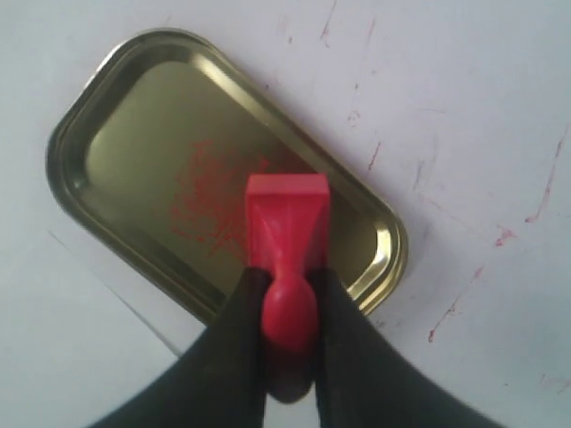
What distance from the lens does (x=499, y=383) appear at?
0.198 m

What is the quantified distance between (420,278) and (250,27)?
0.115 metres

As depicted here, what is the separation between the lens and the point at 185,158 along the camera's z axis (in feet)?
0.584

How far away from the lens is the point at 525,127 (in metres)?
0.169

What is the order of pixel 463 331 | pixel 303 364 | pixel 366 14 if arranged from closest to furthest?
1. pixel 303 364
2. pixel 366 14
3. pixel 463 331

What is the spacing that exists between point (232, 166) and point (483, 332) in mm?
120

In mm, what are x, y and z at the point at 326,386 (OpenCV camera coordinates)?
(8, 33, 92)

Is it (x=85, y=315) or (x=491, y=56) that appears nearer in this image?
(x=491, y=56)

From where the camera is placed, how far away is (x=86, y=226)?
18.2 cm

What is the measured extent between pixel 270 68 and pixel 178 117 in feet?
0.127

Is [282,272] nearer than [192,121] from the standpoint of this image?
Yes

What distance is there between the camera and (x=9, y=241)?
0.631ft

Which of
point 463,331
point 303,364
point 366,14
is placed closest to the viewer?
point 303,364

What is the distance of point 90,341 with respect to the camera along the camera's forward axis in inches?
7.97

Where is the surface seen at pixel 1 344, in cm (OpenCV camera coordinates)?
(-12.2, 5.6, 20.5)

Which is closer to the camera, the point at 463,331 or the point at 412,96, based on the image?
the point at 412,96

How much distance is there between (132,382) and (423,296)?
0.423 ft

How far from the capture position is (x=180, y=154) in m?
0.178

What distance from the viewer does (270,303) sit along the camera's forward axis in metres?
0.098

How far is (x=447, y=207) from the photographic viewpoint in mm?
179

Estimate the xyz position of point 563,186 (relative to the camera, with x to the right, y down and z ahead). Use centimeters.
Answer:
(10.3, -1.0, 17.4)

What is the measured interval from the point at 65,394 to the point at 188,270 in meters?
0.083

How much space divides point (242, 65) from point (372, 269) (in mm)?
92
